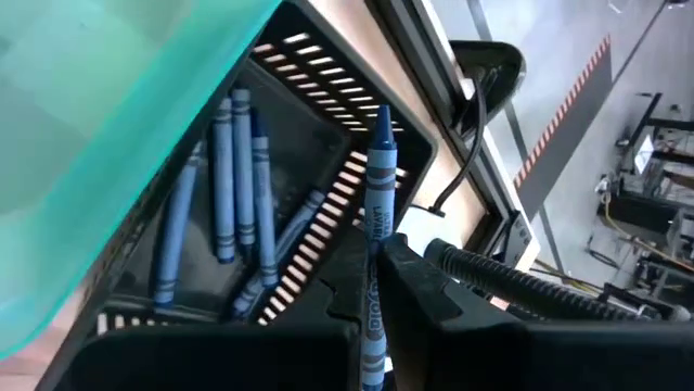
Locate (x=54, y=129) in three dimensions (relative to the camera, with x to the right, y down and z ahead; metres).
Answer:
(-0.105, -0.023, 0.127)

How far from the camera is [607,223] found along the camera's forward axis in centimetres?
358.9

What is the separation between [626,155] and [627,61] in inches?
37.70

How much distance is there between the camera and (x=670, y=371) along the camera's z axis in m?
0.036

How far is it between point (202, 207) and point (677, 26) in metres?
4.680

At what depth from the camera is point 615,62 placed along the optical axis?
2656 mm

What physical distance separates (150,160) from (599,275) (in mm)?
5052

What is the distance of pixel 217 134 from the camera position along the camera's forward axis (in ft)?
0.513

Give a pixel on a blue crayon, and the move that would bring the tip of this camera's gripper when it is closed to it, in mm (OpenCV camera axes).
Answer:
(377,173), offset (-1, -24, -9)

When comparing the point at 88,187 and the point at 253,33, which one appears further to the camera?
the point at 88,187

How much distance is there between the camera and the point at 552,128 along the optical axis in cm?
233.1

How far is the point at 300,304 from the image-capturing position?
6.5 cm

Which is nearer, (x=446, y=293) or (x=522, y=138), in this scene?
(x=446, y=293)

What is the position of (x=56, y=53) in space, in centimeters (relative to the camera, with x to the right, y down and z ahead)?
(-10.0, -4.9, 12.2)

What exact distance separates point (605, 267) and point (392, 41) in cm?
500.9

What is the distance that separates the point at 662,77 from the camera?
3415 mm

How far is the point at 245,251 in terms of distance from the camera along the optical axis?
0.607 ft

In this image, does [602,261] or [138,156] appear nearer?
[138,156]
